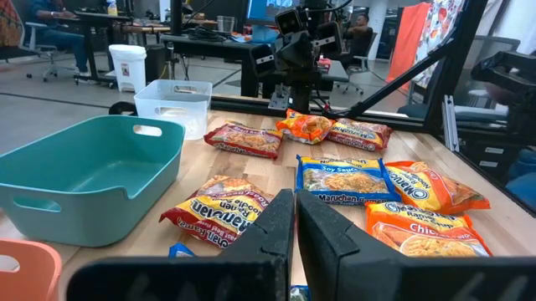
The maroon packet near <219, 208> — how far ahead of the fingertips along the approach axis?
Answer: About 17.0 centimetres, forward only.
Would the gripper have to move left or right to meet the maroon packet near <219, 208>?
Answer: Easy: left.
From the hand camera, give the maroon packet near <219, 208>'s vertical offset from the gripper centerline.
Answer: Approximately 10.8 centimetres down.
